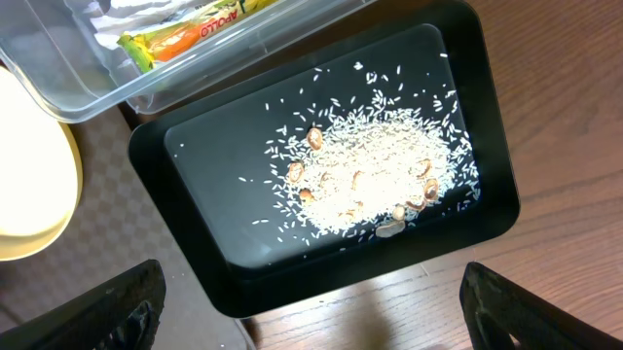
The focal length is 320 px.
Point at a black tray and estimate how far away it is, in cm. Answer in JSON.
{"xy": [256, 275], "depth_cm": 31.5}
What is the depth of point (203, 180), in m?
0.286
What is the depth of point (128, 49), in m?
0.229
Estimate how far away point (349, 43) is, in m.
0.244
